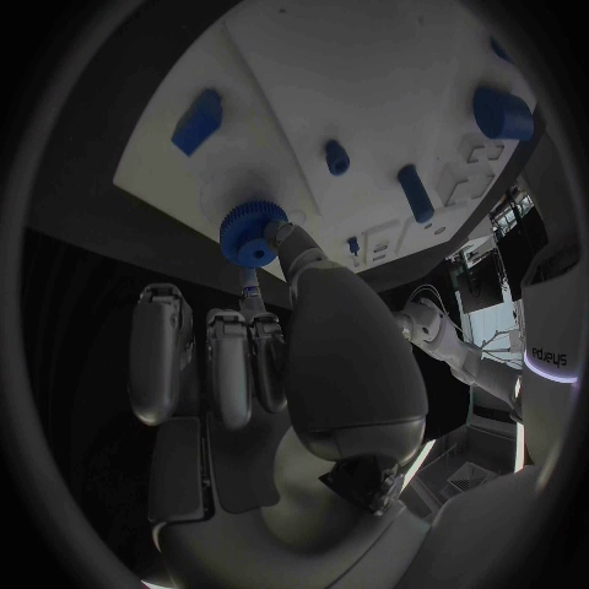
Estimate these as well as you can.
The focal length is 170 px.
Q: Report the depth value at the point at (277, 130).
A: about 81 millimeters
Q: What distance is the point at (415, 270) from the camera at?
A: about 458 millimeters
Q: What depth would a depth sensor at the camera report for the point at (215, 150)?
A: about 83 millimeters
